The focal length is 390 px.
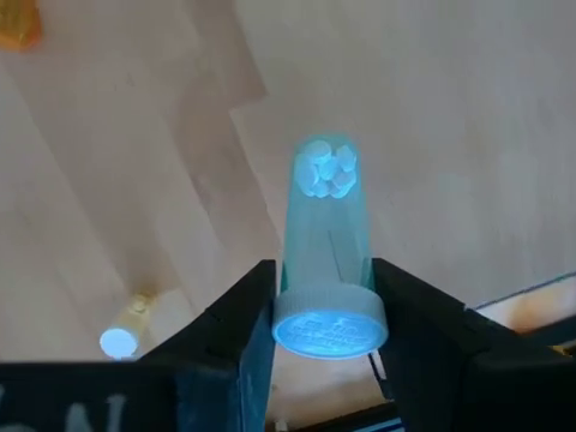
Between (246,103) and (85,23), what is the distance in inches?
4.93

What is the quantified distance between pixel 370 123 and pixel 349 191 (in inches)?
2.21

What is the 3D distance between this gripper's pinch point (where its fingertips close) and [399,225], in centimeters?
7.3

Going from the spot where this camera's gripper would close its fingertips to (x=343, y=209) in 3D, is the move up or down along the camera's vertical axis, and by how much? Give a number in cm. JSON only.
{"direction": "up", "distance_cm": 2.0}

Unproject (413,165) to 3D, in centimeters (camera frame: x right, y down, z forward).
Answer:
(5.2, -2.1, 16.1)

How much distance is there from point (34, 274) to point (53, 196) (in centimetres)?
7.6

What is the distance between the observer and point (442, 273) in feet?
0.581

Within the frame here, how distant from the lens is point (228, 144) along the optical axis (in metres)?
0.301

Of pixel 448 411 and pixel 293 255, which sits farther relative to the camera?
pixel 293 255

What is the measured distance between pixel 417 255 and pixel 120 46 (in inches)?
9.77

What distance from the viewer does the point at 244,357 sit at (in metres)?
0.062

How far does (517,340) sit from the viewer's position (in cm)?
6.4

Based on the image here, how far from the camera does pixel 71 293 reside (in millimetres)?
337

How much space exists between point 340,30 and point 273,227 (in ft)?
0.647

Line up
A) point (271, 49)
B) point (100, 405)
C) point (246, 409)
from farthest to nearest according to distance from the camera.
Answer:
point (271, 49), point (246, 409), point (100, 405)

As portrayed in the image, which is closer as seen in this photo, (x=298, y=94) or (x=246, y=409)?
(x=246, y=409)

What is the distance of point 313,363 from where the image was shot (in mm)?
365

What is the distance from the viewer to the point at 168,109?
291 mm

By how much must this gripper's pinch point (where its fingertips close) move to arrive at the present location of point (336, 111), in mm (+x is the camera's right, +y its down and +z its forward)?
(10, -60, 44)

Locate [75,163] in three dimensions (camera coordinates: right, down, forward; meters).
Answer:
(-0.167, -0.041, 0.302)

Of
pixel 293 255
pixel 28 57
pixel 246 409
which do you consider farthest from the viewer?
pixel 28 57

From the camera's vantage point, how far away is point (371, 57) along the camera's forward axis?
0.148m

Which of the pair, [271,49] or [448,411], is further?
[271,49]

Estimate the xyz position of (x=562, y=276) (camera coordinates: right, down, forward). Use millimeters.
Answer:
(126, 28, 179)

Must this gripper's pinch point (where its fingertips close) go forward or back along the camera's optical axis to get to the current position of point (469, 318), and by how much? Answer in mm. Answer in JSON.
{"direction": "back", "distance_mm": 38}

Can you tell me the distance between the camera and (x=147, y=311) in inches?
12.93

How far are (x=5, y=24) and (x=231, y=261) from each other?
0.226m
